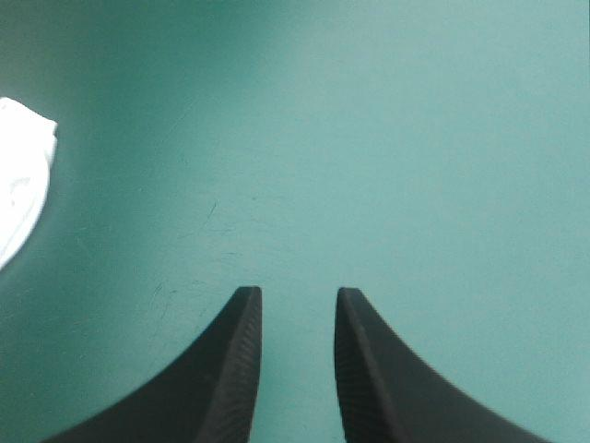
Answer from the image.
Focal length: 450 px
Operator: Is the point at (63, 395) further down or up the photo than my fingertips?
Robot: down
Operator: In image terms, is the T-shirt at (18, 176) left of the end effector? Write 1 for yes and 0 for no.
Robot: 1
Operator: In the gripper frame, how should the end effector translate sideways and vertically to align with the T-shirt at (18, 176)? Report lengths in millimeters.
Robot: left: 243, down: 50
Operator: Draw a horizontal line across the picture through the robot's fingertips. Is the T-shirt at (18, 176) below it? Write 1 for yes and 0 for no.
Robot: 0
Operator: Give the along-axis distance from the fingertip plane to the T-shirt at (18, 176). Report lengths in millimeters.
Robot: 280
